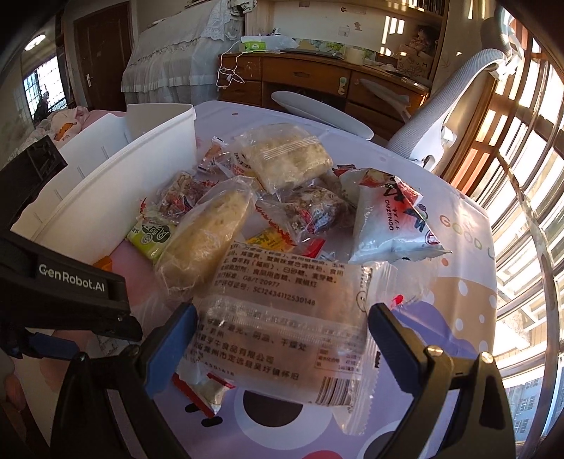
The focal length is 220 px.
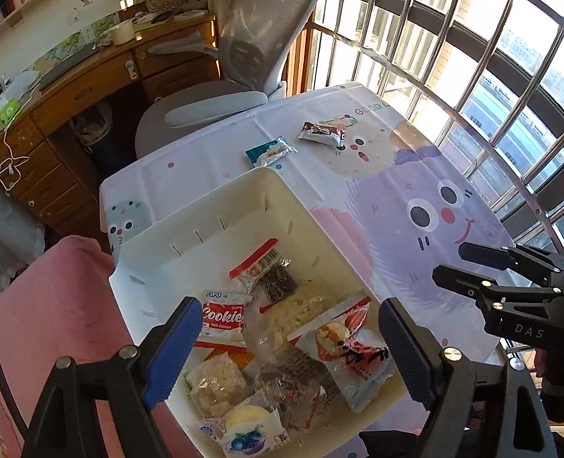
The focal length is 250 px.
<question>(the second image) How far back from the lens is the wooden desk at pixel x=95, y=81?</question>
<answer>653 millimetres.</answer>
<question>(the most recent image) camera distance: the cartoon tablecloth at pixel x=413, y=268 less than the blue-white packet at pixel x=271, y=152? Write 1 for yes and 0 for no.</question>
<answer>1</answer>
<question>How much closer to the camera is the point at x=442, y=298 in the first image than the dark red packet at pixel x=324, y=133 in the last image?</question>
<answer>287 millimetres.</answer>
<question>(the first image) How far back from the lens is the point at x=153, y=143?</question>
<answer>168 millimetres.</answer>
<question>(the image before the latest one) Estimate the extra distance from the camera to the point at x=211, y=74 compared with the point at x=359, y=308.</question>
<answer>1018 millimetres.</answer>
